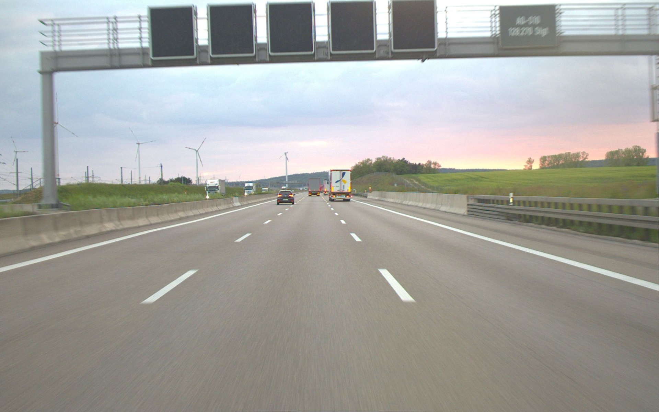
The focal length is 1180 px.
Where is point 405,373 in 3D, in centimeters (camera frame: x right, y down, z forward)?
(69, 151, 1037)

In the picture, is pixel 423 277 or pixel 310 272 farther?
pixel 310 272

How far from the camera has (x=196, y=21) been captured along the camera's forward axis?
36068 millimetres

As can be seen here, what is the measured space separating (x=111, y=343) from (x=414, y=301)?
237 inches

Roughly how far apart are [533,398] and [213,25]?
29436 mm

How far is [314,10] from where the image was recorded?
36142mm

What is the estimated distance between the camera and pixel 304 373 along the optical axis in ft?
34.0

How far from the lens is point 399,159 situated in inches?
1435

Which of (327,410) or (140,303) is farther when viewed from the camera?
(140,303)

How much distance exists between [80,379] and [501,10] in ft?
92.4

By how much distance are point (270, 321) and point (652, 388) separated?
6.04 meters

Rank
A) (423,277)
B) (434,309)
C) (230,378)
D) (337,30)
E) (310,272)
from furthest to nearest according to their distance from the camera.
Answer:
(337,30) > (310,272) > (423,277) > (434,309) > (230,378)

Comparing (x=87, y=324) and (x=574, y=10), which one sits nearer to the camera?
(x=87, y=324)

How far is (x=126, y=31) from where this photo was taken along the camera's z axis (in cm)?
3618

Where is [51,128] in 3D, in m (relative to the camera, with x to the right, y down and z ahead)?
(-8.53, -2.26, 36.41)

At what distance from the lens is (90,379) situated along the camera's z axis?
10077mm

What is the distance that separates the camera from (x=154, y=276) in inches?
885

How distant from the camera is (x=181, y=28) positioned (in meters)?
36.1

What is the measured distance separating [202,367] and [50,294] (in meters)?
8.56

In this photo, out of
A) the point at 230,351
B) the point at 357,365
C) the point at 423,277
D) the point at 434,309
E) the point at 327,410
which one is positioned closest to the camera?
the point at 327,410

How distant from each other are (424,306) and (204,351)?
5387mm

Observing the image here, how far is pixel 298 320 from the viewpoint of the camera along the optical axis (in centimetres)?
1471

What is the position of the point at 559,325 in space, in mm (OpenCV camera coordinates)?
(2792, 1474, 14106)
